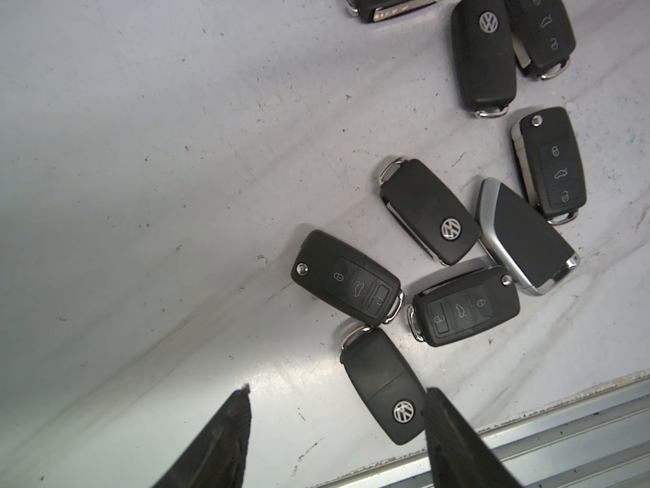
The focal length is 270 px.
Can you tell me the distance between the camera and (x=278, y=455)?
0.551 ft

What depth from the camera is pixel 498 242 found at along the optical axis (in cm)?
16.6

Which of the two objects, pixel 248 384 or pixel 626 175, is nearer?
pixel 248 384

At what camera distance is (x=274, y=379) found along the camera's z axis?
16.7 cm

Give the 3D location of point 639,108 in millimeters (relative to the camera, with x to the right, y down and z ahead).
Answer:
(219, -88, 189)

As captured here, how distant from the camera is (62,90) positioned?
0.502 feet

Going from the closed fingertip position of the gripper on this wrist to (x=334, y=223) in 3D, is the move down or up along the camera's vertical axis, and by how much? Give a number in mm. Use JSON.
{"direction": "up", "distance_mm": 62}

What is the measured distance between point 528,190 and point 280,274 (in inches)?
6.52

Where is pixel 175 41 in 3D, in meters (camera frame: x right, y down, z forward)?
(-0.087, -0.110, 0.158)

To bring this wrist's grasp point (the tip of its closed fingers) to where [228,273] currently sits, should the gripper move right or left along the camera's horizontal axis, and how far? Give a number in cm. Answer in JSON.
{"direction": "left", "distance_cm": 5.8}

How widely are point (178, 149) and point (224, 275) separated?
0.074m

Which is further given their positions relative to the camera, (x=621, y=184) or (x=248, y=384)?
(x=621, y=184)

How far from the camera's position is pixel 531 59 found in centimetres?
16.9

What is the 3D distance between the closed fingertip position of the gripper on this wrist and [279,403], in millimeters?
88

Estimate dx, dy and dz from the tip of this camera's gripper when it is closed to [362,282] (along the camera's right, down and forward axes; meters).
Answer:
(0.021, -0.030, 0.060)

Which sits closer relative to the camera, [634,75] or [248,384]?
[248,384]

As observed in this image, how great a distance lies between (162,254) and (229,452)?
116 mm

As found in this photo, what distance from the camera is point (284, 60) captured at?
164 mm

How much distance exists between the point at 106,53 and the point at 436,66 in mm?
196

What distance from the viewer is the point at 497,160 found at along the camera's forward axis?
0.589 ft

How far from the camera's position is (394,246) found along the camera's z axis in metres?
0.173

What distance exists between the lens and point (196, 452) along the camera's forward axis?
0.067 m

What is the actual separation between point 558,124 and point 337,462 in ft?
0.780

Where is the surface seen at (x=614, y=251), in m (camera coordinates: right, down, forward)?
(0.201, 0.005, 0.189)

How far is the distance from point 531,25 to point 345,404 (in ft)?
0.803
